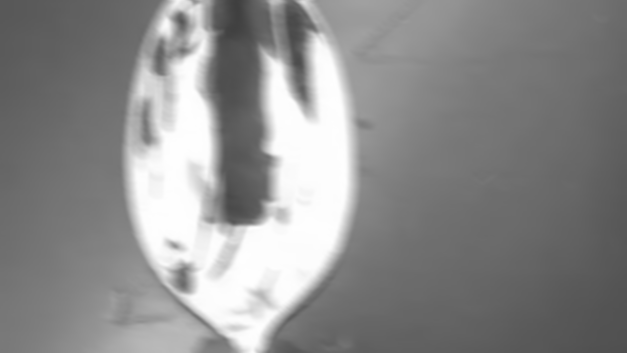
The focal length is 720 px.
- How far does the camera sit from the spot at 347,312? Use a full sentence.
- Looking through the camera, the spot at 347,312 is about 0.106 meters away.
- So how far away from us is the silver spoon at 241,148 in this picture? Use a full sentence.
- From where the picture was taken, the silver spoon at 241,148 is about 0.108 meters away.
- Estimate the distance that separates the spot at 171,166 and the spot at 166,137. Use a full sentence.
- In the real scene, the spot at 171,166 and the spot at 166,137 are separated by 0.005 meters, point to point.
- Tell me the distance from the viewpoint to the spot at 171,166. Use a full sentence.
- Judging by eye, the spot at 171,166 is 0.107 meters from the camera.
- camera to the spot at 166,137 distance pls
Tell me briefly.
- The depth of the spot at 166,137 is 0.108 meters.
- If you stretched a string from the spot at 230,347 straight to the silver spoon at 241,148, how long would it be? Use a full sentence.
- The actual distance between the spot at 230,347 and the silver spoon at 241,148 is close to 0.030 meters.
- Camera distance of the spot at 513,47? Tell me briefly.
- The depth of the spot at 513,47 is 0.125 meters.
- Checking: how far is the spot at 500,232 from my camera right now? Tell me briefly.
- The spot at 500,232 is at a depth of 0.113 meters.
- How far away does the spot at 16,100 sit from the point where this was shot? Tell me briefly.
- The spot at 16,100 sits 0.113 meters from the camera.
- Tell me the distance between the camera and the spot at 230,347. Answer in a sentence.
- The distance between the camera and the spot at 230,347 comes out to 0.099 meters.
